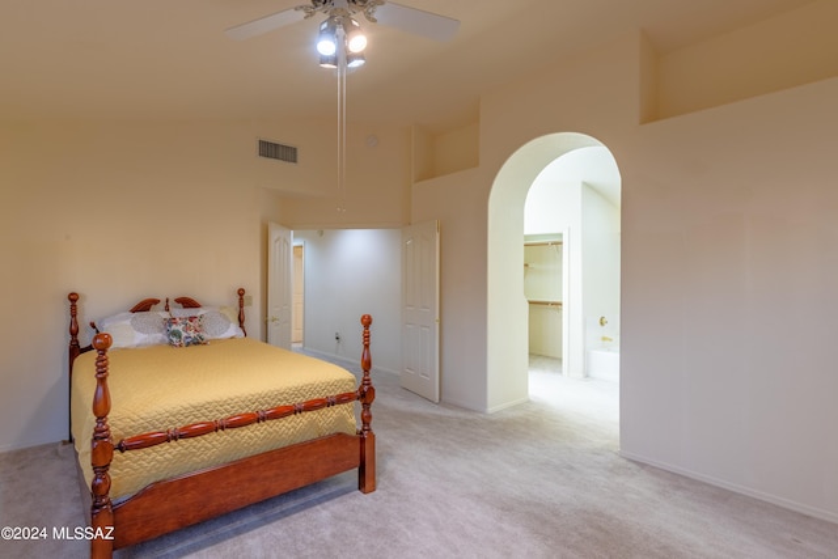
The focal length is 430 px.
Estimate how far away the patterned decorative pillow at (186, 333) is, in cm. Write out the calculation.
Edges: (166, 332), (203, 332)
Real size ≈ 33.5 cm
Size in the image = 203 − 166 = 37 px
Distance from the camera = focal length × real size ÷ size in the image = 430 × 33.5 ÷ 37 = 389.3 cm
